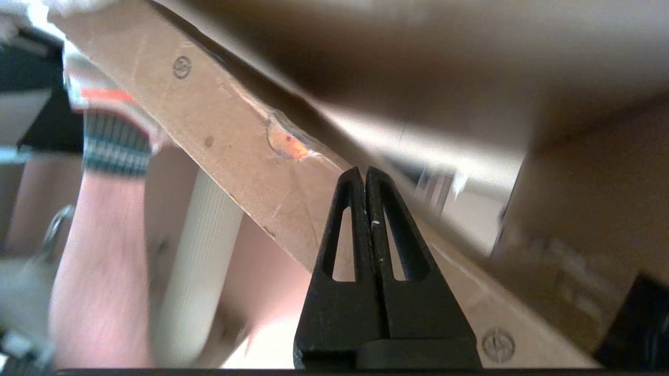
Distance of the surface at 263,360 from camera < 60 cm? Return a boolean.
False
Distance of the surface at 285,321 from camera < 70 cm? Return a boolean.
False
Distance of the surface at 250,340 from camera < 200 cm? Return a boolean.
True
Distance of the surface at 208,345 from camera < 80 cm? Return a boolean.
False
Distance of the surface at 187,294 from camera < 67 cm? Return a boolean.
False
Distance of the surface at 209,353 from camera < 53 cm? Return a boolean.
False
